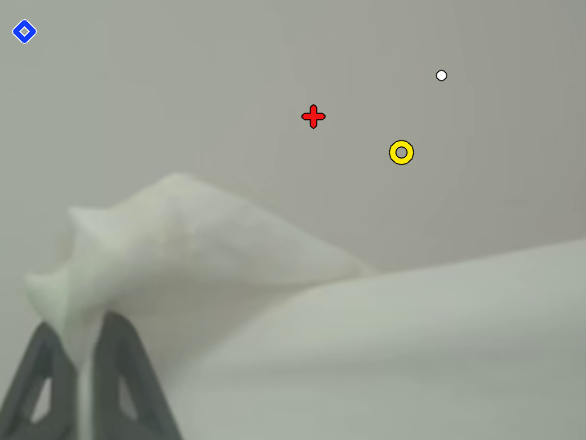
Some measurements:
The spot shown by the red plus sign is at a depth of 0.34 m.
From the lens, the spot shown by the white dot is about 0.36 m away.
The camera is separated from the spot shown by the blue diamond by 0.33 m.
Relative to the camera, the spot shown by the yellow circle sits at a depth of 0.35 m.
